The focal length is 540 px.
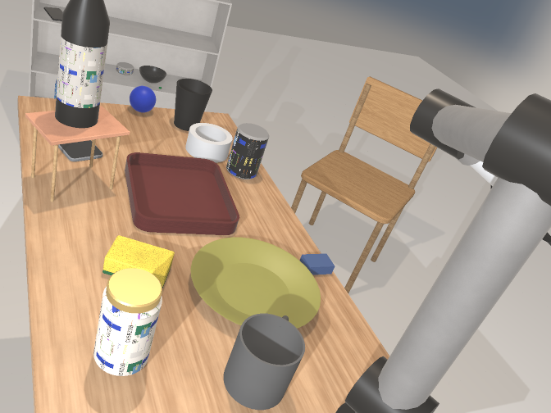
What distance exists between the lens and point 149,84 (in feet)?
8.601

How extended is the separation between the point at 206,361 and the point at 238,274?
20.5cm

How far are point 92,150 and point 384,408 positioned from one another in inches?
29.03

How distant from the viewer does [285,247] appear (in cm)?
105.5

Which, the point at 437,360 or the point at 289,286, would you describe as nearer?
the point at 437,360

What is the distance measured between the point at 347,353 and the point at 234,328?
0.188 metres

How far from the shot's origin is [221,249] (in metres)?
0.964

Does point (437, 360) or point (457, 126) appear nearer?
point (437, 360)

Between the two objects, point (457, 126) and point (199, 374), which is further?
point (199, 374)

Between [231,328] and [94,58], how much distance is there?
1.632 ft

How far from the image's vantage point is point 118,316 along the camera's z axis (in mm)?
639

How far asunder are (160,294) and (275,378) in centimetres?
18.6

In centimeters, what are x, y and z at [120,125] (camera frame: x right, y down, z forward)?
(-29.1, -15.1, 98.6)

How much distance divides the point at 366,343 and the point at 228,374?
10.71 inches

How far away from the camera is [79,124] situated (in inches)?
36.66

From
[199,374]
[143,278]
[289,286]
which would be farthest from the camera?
[289,286]

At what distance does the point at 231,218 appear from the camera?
1071 millimetres

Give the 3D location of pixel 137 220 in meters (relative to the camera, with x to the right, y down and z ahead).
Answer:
(-0.252, 0.025, 0.962)

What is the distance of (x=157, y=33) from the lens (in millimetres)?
2549

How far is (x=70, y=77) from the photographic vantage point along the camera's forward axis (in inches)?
34.72

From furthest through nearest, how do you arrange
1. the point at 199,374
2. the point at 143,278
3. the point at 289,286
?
1. the point at 289,286
2. the point at 199,374
3. the point at 143,278

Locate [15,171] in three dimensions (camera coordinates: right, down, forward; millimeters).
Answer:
(-1264, -170, 2531)

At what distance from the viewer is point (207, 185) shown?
1150 mm
